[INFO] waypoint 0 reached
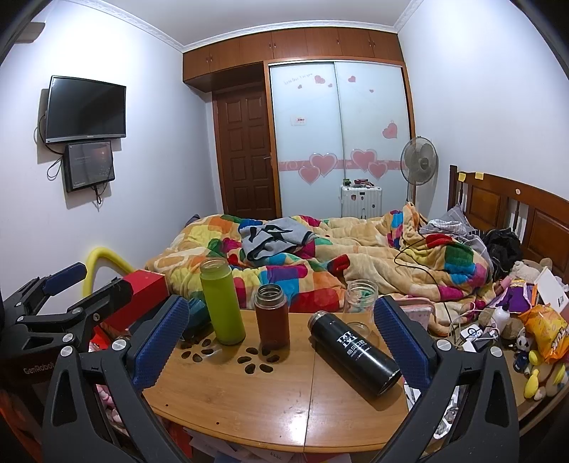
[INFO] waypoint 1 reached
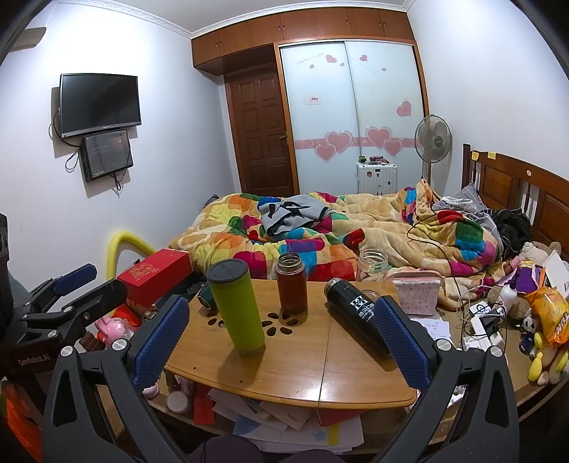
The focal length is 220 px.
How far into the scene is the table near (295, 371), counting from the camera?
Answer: The camera depth at the table near (295, 371) is 0.33m.
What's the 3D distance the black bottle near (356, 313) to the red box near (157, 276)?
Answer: As the crow flies, the black bottle near (356, 313) to the red box near (157, 276) is 0.63m.
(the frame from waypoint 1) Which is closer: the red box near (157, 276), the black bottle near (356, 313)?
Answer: Between the red box near (157, 276) and the black bottle near (356, 313), the one more in the foreground is the black bottle.
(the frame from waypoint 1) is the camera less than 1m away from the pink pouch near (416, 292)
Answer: Yes.
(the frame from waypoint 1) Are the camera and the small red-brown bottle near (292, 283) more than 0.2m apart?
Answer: Yes.
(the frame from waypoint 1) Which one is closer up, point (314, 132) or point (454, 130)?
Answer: From the camera's viewpoint, the closer of point (314, 132) and point (454, 130) is point (454, 130).
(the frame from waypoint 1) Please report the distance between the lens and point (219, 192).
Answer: From where the picture was taken, point (219, 192) is about 2.77m away.
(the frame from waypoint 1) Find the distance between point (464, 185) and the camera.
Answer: The camera depth at point (464, 185) is 1.24m.
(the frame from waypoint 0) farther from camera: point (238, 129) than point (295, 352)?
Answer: Yes.
